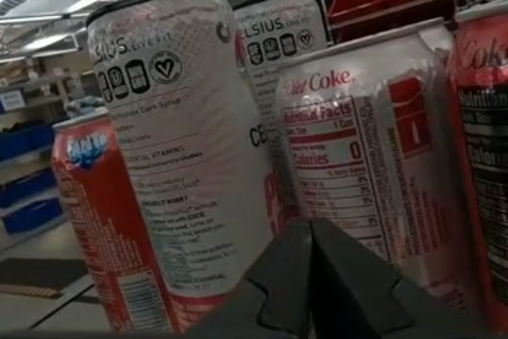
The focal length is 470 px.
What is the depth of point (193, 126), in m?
0.163
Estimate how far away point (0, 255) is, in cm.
381.1
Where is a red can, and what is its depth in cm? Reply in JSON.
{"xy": [96, 189], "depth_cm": 20.4}
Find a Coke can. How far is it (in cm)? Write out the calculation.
Location: (362, 123)
Endpoints: (295, 175), (447, 163)
Apparent span = sqrt((447 - 295)^2 + (175 - 163)^2) = 152 px
Real span: about 5.2 cm
Distance = focal length * real span / apparent span = 470 * 5.2 / 152 = 16.1 cm
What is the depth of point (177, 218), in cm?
17.2
